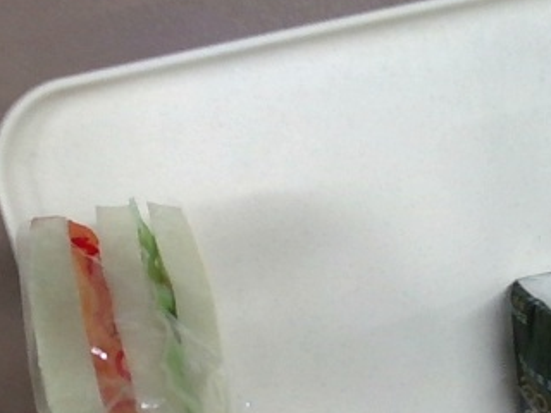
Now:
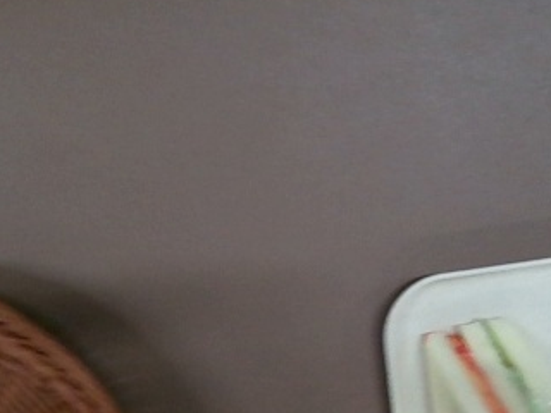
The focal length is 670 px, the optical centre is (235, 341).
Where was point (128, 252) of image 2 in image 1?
out of view
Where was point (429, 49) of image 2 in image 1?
out of view
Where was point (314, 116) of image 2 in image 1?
out of view
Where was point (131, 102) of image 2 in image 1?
out of view
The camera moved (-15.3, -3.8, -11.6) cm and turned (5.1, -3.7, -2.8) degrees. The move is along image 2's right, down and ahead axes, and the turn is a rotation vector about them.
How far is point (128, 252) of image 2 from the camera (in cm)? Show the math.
Same point in image 1: out of view, so can't triangulate
Depth: about 37.9 cm
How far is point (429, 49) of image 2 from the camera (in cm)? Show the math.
Same point in image 1: out of view, so can't triangulate
Depth: about 34.3 cm
